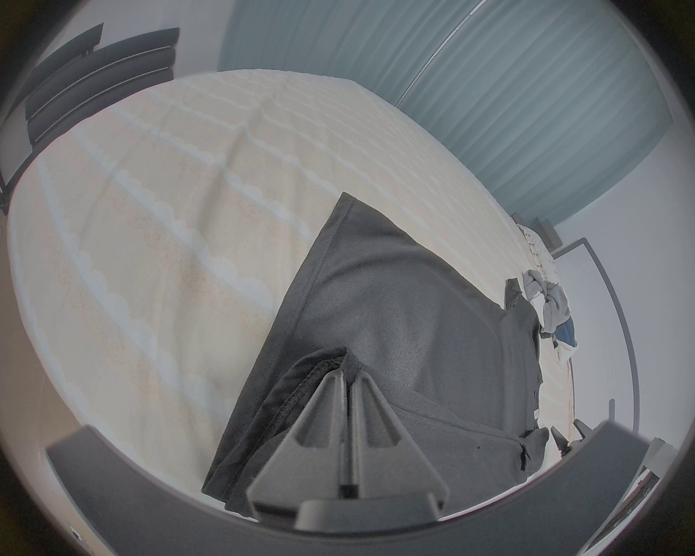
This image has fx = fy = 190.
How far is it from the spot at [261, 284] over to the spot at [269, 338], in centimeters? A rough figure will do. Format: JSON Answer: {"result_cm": 4}
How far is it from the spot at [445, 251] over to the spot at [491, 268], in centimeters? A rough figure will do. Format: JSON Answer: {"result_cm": 19}
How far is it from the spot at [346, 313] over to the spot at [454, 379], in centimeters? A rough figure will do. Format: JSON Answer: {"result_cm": 14}
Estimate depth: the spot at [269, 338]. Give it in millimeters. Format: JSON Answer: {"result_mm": 117}
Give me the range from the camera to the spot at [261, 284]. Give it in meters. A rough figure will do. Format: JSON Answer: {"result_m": 0.13}
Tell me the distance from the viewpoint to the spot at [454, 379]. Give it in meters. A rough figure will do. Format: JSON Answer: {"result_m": 0.17}
